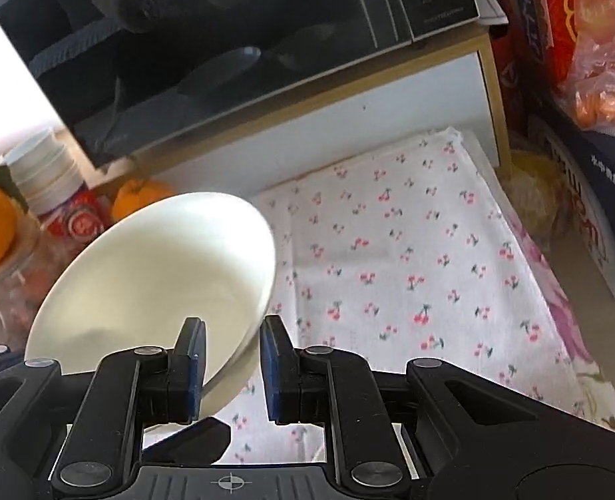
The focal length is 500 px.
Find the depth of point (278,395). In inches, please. about 4 in
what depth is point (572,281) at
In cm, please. about 69 cm
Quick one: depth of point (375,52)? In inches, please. about 18 in
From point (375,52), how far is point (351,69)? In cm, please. about 9 cm
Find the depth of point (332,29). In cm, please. about 44 cm
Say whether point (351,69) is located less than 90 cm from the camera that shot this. yes
